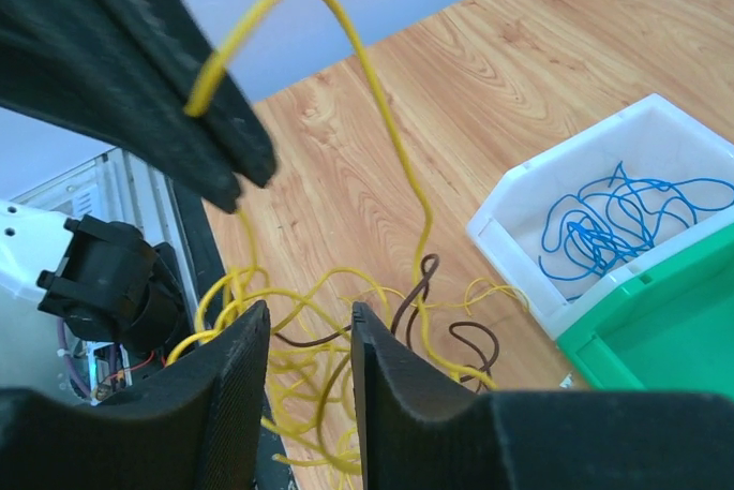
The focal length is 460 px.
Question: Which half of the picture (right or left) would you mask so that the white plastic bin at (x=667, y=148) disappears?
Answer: right

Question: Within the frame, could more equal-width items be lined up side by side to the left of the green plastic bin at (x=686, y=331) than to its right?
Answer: yes

